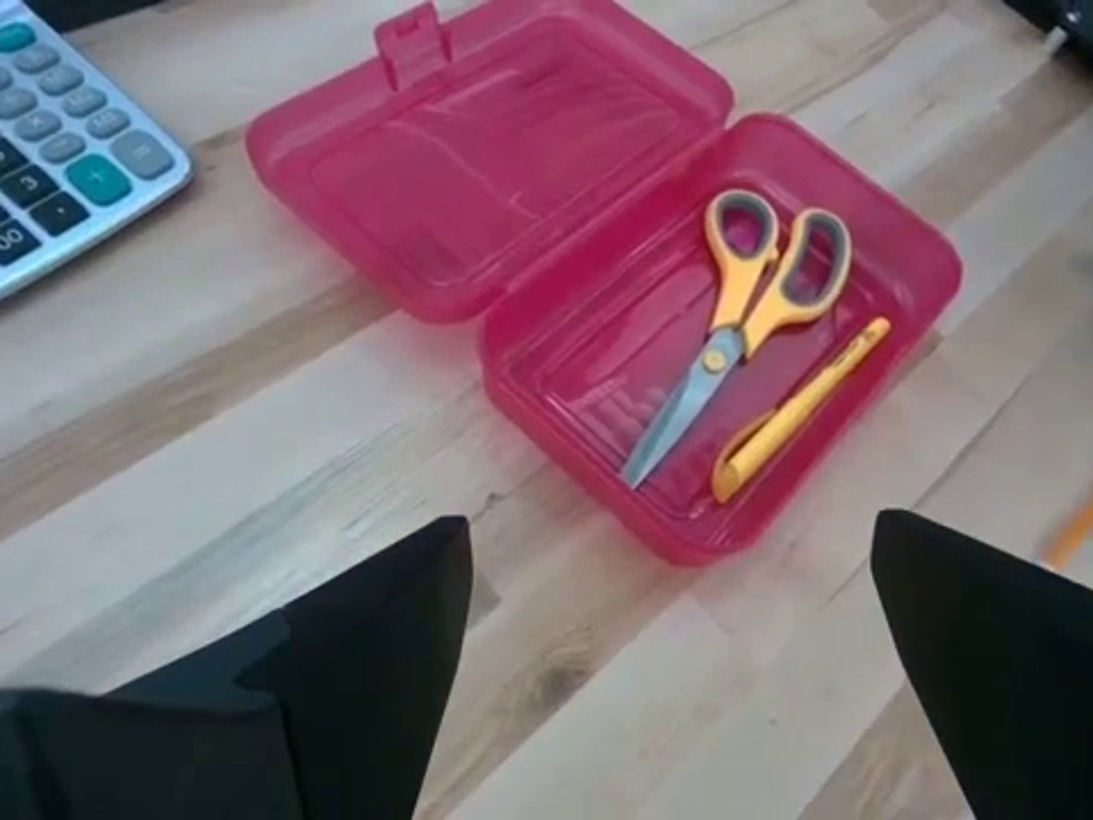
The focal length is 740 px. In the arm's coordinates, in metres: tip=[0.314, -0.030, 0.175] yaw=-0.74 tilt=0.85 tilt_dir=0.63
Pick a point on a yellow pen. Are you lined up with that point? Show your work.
Yellow pen: at (800, 411)
Where the gripper would land, going straight down: (518, 694)
Error right in the image ≈ 0.120 m
Error up in the image ≈ 0.123 m
Image right, in the arm's axes = (cos(yaw), sin(yaw)) = (cos(-0.74), sin(-0.74)) = (0.738, -0.674)
Image up, in the arm's axes = (-sin(yaw), cos(yaw)) = (0.674, 0.738)
Move = error right × image right + error up × image up = 0.120 × (0.738, -0.674) + 0.123 × (0.674, 0.738) = (0.171, 0.010) m
New position = tip + move = (0.314, -0.030) + (0.171, 0.010) = (0.485, -0.020) m
Distance to move = √(0.171² + 0.010²) = 0.171 m
Lined up (within 0.02 m)? 0.171 ≥ 0.02, so no
